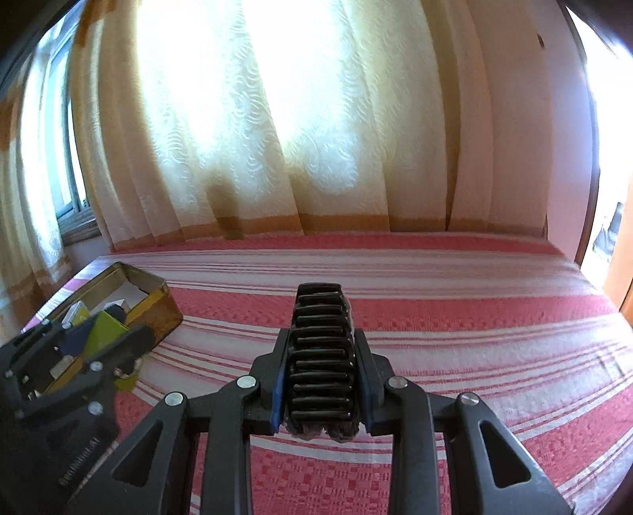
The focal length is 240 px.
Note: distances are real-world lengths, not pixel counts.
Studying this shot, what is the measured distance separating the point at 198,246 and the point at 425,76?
1.648 ft

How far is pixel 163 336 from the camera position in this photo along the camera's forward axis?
0.22 m

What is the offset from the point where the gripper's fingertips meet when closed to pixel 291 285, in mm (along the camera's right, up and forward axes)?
(-36, 22, 168)

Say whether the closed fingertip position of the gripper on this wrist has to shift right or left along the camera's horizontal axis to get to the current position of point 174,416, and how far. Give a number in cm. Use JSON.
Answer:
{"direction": "left", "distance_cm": 4.6}

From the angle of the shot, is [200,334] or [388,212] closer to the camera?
[200,334]

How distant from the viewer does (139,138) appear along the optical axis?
0.32 m

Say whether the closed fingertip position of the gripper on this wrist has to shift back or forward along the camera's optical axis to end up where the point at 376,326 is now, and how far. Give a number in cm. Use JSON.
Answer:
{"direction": "forward", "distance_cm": 9.2}

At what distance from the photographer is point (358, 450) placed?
0.409 ft

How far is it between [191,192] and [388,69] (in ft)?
1.30

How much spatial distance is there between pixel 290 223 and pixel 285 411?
366mm

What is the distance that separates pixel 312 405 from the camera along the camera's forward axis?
0.248 feet

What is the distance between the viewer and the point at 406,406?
0.06m

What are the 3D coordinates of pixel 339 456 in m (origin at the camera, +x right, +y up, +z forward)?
(0.013, -0.117, 0.122)

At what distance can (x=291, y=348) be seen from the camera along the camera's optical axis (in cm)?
9.7

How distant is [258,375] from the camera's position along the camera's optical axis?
82 mm

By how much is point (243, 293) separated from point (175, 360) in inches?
4.75

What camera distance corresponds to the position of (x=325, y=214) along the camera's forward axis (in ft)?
1.33

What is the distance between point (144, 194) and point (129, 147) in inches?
4.40

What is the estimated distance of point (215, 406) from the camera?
0.206 feet

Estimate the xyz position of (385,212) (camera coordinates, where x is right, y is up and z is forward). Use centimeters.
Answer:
(11.0, 10.1, 38.5)

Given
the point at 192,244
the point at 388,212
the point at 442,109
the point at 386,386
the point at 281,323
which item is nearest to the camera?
the point at 386,386

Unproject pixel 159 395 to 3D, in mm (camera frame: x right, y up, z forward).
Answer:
(-144, -109, 162)

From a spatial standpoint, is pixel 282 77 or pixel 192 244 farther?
pixel 192 244

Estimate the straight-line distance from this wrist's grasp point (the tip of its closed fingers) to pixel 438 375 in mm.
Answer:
110

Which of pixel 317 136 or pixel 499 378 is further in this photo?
pixel 317 136

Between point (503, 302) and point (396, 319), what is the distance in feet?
0.45

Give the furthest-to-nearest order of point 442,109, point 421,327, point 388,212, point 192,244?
point 192,244
point 388,212
point 442,109
point 421,327
